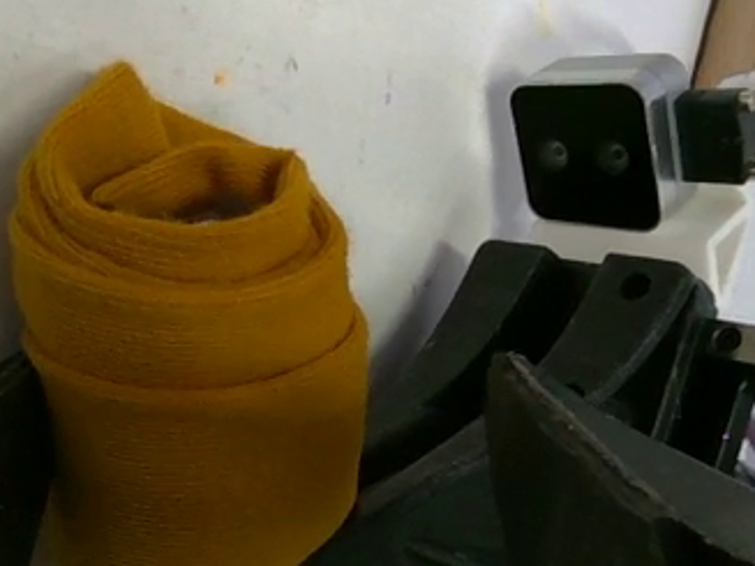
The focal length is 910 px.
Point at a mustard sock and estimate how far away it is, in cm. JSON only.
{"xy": [197, 338], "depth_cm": 12.3}
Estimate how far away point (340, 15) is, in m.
0.200
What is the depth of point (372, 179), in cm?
22.0
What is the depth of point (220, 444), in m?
0.129
